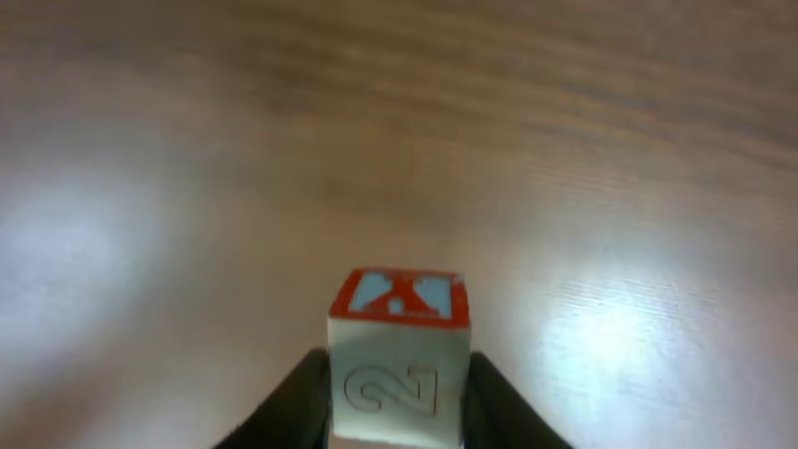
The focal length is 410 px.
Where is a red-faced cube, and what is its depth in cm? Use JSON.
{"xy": [397, 323], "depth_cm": 8.1}
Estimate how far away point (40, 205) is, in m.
0.212
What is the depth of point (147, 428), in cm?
25.8
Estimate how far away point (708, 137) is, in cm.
17.8
